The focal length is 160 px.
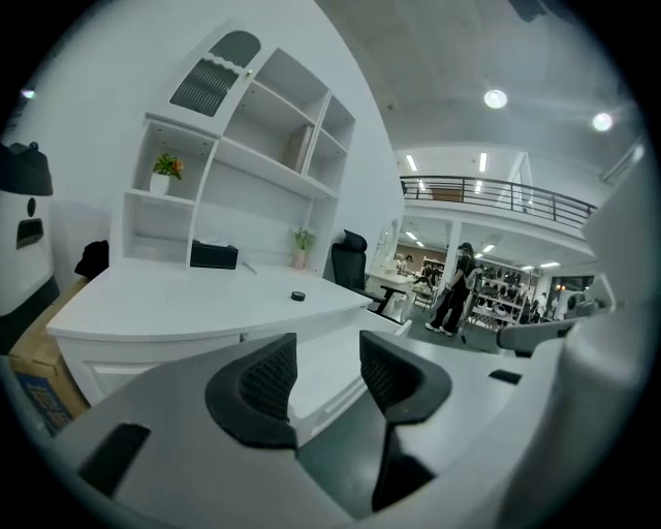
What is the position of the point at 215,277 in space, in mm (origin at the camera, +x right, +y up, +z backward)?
(-422, -60, -500)

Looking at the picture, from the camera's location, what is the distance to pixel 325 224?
3.196ft

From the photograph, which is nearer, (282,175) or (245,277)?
(245,277)

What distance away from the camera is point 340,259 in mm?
1272

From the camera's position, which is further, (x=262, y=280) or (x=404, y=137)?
(x=404, y=137)

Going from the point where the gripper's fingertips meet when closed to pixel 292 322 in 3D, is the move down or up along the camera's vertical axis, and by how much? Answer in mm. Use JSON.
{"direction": "down", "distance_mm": 109}

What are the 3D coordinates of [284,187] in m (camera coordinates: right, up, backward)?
(-0.277, 0.457, -0.891)

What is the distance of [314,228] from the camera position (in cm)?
103.6

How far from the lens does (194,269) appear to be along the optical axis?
0.508m

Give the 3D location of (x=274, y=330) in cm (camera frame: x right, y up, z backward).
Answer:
(-13.5, -16.9, -35.2)

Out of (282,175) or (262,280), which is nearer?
(262,280)

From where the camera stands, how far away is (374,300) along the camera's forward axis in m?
0.875

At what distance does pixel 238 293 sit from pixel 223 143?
55.5 cm

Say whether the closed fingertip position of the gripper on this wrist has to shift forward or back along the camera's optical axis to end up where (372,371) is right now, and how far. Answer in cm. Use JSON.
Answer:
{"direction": "back", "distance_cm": 3.2}

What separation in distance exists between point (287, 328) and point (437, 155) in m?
5.513

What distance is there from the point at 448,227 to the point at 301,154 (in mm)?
4539

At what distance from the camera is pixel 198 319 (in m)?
0.251

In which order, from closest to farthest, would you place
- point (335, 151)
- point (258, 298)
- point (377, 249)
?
point (258, 298)
point (335, 151)
point (377, 249)

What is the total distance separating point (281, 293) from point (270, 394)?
1.622 feet

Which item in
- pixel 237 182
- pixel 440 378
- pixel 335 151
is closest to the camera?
pixel 440 378

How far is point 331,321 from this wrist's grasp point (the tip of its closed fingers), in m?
0.536

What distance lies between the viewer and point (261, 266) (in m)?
0.864

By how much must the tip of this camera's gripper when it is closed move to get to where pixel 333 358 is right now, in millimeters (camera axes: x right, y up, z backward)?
(4, -249, -329)

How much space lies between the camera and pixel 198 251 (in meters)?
0.536

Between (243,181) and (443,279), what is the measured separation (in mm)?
4348

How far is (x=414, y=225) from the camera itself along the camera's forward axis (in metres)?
4.299

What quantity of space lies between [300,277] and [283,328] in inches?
18.93
